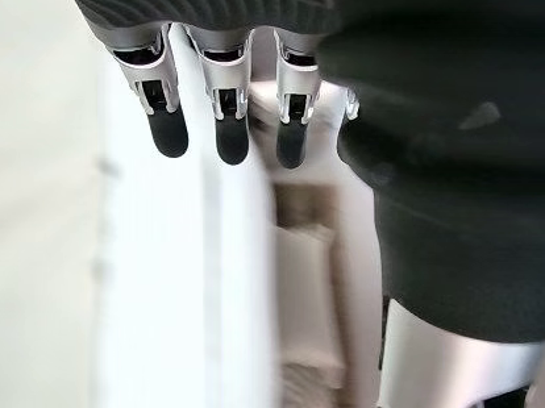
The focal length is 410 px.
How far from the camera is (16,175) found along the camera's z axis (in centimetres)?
32.1

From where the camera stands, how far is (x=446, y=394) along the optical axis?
3.18 inches

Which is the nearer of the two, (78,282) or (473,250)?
(473,250)

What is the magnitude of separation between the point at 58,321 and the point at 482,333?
14.89 inches

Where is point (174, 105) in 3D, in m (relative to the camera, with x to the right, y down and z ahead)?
(-0.033, -0.033, 0.138)

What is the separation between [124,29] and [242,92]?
8.7 cm

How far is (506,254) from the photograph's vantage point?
0.211ft

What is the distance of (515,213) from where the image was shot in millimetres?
59

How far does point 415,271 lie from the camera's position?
7.3 centimetres

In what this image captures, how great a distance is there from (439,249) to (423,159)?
1.6cm

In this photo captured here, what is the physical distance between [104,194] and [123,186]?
4.5cm

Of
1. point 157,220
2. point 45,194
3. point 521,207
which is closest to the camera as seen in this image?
point 521,207

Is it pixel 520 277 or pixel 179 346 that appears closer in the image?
pixel 520 277

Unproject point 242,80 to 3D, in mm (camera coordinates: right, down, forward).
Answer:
(-12, -49, 169)

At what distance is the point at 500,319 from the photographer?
7.0 centimetres

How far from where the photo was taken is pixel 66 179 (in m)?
0.384

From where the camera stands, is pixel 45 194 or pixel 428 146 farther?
pixel 45 194

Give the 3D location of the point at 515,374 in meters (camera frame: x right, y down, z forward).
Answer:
(0.046, 0.033, 0.077)

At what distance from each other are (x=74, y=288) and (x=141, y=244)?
0.152 m

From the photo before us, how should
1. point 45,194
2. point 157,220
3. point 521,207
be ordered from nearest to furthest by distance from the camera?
point 521,207 < point 45,194 < point 157,220

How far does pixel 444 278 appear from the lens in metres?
0.071

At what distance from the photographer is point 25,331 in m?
0.314
